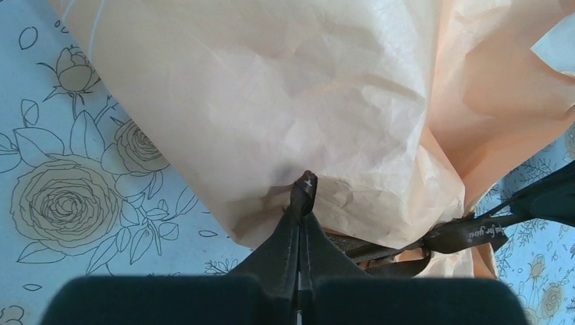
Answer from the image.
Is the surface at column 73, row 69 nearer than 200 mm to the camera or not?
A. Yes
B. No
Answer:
A
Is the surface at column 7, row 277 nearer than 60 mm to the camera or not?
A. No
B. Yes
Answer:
A
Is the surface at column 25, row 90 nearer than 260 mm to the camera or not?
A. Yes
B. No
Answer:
A
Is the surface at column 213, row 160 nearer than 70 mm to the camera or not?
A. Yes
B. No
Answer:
B
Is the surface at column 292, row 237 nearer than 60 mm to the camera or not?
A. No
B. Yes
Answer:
A
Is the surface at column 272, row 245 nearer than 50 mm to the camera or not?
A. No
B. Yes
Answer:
A
